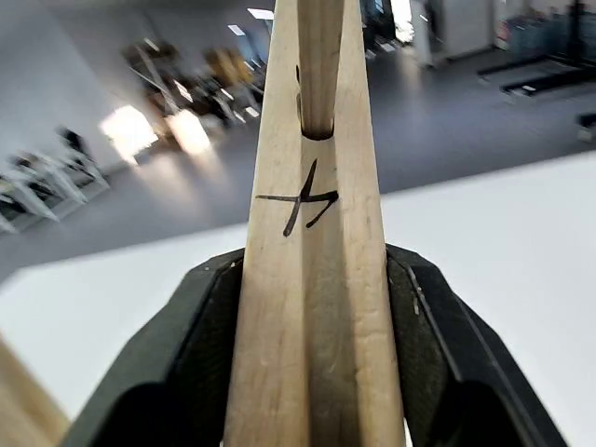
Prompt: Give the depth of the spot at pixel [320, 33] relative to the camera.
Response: Roughly 3.0 inches from the viewpoint.

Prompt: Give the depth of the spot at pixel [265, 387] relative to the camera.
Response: Roughly 2.7 inches from the viewpoint.

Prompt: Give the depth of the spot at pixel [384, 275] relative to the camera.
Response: Roughly 3.2 inches from the viewpoint.

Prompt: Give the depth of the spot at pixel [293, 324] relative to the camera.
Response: Roughly 3.0 inches from the viewpoint.

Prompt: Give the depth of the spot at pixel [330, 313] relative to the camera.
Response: Roughly 3.0 inches from the viewpoint.

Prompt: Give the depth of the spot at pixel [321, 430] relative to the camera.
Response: Roughly 2.7 inches from the viewpoint.

